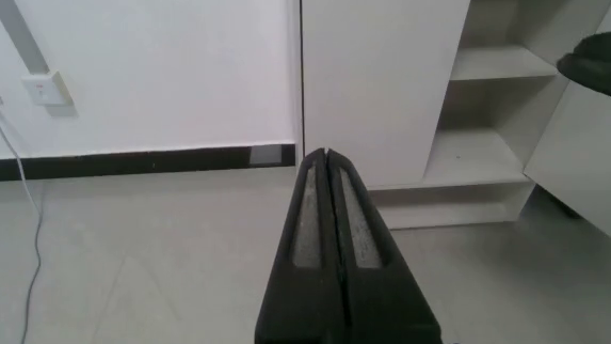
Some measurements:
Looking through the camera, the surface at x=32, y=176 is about 79.7 cm away.
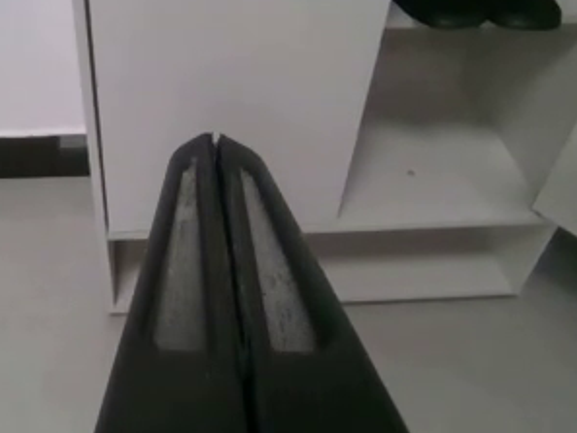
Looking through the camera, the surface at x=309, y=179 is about 56.8 cm away.
